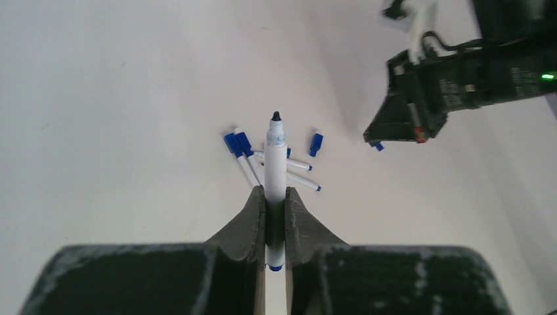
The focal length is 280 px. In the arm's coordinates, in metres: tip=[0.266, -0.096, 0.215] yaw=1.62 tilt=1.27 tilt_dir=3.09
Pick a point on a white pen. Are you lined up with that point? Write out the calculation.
White pen: pixel (275, 144)
Where the gripper would land if it went straight down: (226, 235)
Error right in the image ≈ -0.014 m (as if seen from straight overhead; perspective puts the point's pixel right of the landing spot)
Error up in the image ≈ 0.007 m
Image right, in the arm's axes = (cos(yaw), sin(yaw)) = (cos(1.62), sin(1.62)) = (-0.049, 0.999)
Image up, in the arm's axes = (-sin(yaw), cos(yaw)) = (-0.999, -0.049)
Move = error right · image right + error up · image up = -0.014 · (-0.049, 0.999) + 0.007 · (-0.999, -0.049) = (-0.006, -0.014) m
Goal = tip + move = (0.266, -0.096) + (-0.006, -0.014) = (0.260, -0.110) m
Length of the move = √((-0.006)² + (-0.014)²) = 0.015 m
Lined up (within 0.02 m)? 0.015 < 0.02, so yes
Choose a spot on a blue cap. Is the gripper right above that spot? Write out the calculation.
Blue cap: pixel (230, 140)
Where the gripper would land if it went straight down: (226, 235)
Error right in the image ≈ -0.003 m
Error up in the image ≈ 0.117 m
Image right, in the arm's axes = (cos(yaw), sin(yaw)) = (cos(1.62), sin(1.62)) = (-0.049, 0.999)
Image up, in the arm's axes = (-sin(yaw), cos(yaw)) = (-0.999, -0.049)
Move = error right · image right + error up · image up = -0.003 · (-0.049, 0.999) + 0.117 · (-0.999, -0.049) = (-0.117, -0.009) m
Goal = tip + move = (0.266, -0.096) + (-0.117, -0.009) = (0.149, -0.105) m
Length of the move = √((-0.117)² + (-0.009)²) = 0.117 m
Lined up (within 0.02 m)? 0.117 ≥ 0.02, so no
